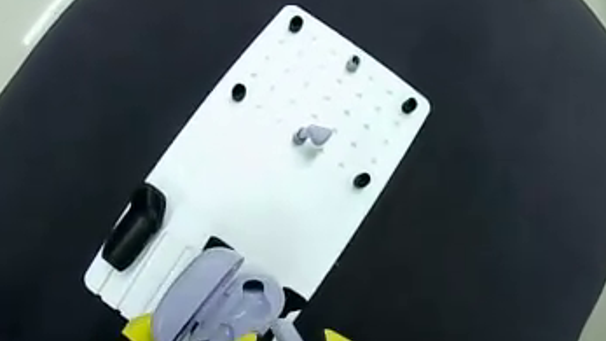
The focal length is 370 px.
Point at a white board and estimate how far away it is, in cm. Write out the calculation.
Location: (283, 201)
Edge pixels: (177, 137), (341, 249)
Apparent size = sqrt((341 - 177)^2 + (249 - 137)^2) = 199 px
True size ≈ 15.7 cm
Distance = focal length * true size / apparent size = 370 * 15.7 / 199 = 29.2 cm
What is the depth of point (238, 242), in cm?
27.7
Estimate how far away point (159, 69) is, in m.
0.281
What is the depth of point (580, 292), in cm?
33.8
